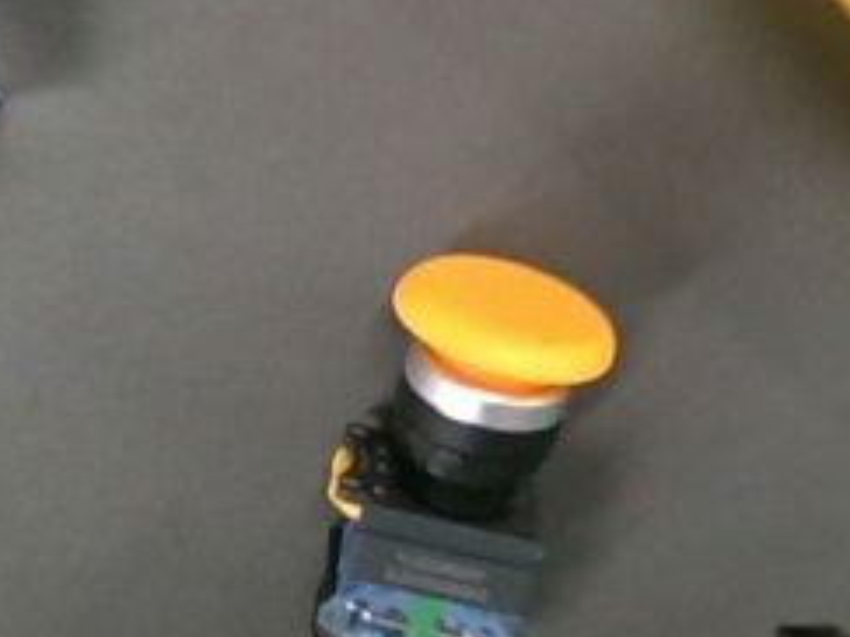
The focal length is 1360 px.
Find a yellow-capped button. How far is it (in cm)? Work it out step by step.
Position in the image: (505, 323)
Edges: (394, 303), (614, 347)
Apparent span = sqrt((614 - 394)^2 + (347 - 303)^2) = 224 px
Physical span ≈ 3.8 cm
Distance = focal length * physical span / apparent span = 1360 * 3.8 / 224 = 23.1 cm
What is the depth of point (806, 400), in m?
0.260
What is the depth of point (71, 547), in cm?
26.3
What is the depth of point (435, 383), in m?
0.226
